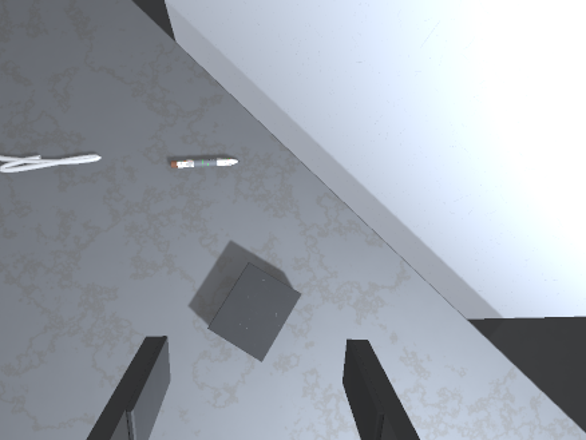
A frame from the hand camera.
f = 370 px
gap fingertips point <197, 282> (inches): 13.8
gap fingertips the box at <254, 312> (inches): 11.7
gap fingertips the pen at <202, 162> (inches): 15.8
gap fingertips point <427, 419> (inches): 16.1
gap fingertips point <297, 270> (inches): 13.8
